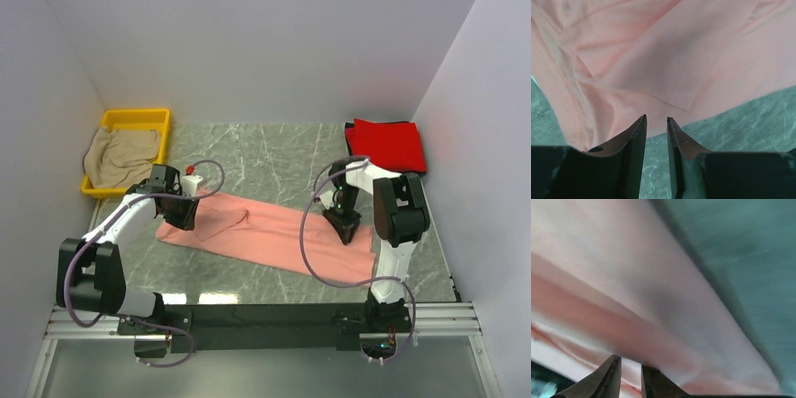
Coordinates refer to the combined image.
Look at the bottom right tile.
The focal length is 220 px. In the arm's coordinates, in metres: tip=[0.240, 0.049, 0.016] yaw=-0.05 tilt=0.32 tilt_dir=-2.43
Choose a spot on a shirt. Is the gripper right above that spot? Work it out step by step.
Shirt: at (622, 290)
Going straight down, the gripper lands at: (630, 357)
Error right in the picture ≈ -0.003 m
Error up in the picture ≈ 0.058 m
Picture right, in the arm's axes = (cos(yaw), sin(yaw)) = (cos(-0.05), sin(-0.05)) = (0.999, -0.050)
Picture up, in the arm's axes = (-sin(yaw), cos(yaw)) = (0.050, 0.999)
Move = error right · picture right + error up · picture up = -0.003 · (0.999, -0.050) + 0.058 · (0.050, 0.999) = (0.000, 0.058) m
Target = tip + move = (0.240, 0.049) + (0.000, 0.058) = (0.240, 0.107) m
Distance to move = √(0.000² + 0.058²) = 0.058 m
Lined up (within 0.02 m)? 0.058 ≥ 0.02, so no
